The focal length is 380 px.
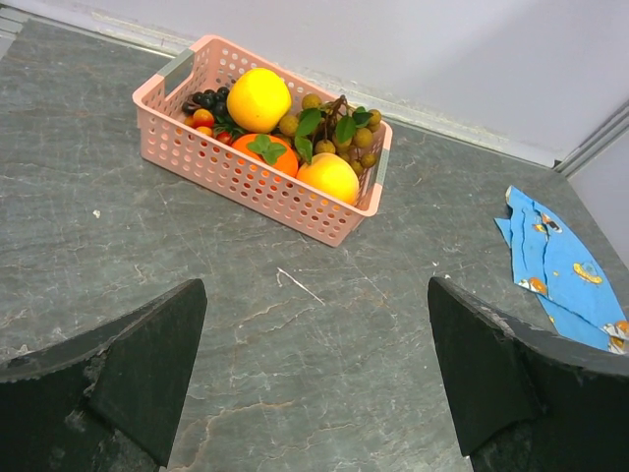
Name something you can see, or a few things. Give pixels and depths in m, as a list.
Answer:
- yellow lemon (257, 98): 0.476 m

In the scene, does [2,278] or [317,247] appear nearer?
[2,278]

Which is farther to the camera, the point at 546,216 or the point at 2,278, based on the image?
the point at 546,216

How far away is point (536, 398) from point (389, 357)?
37.7 cm

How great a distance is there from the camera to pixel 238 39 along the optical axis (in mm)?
645

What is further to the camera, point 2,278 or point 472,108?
point 472,108

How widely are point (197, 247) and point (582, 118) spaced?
0.909 m

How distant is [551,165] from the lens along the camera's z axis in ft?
3.149

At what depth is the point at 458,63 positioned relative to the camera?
0.728 m

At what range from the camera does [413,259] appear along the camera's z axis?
546mm

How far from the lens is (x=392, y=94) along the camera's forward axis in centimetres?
76.7

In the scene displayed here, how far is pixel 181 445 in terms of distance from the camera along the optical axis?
0.309 m

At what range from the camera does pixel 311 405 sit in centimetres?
36.8

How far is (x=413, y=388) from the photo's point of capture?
42.2 cm

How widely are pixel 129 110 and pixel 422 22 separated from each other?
49.9cm

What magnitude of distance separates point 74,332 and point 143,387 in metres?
0.289

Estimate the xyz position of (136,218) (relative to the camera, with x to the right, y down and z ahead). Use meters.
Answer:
(-0.200, -0.018, 0.414)

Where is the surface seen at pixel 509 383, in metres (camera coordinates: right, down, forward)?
(0.042, 0.033, 0.084)
